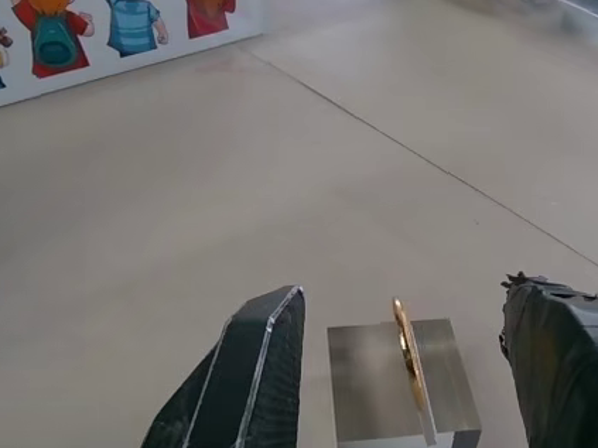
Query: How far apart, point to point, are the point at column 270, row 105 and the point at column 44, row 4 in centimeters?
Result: My estimate is 10 centimeters.
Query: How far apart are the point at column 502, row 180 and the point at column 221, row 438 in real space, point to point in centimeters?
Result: Around 19 centimeters, point to point.
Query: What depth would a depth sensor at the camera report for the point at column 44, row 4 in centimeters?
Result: About 24 centimeters.
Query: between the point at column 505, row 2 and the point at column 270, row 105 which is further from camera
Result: Farther: the point at column 505, row 2
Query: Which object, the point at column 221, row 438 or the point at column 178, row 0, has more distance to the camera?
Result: The point at column 178, row 0 lies farther out.
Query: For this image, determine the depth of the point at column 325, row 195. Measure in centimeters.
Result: Approximately 21 centimeters.
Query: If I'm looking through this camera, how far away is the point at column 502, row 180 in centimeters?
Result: Approximately 22 centimeters.
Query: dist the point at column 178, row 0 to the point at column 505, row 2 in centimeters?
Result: approx 20 centimeters
